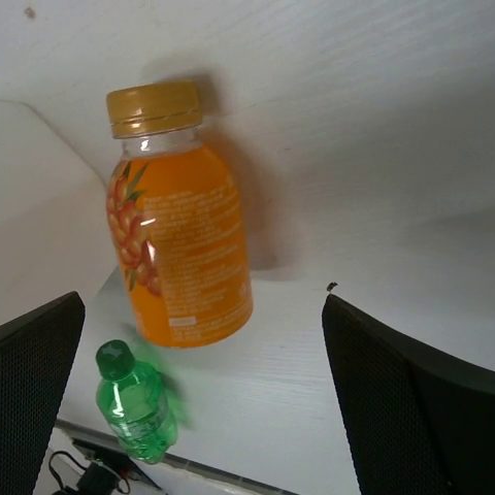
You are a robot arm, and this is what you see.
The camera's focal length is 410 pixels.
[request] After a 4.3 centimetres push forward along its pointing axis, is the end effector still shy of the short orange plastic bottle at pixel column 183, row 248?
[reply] No.
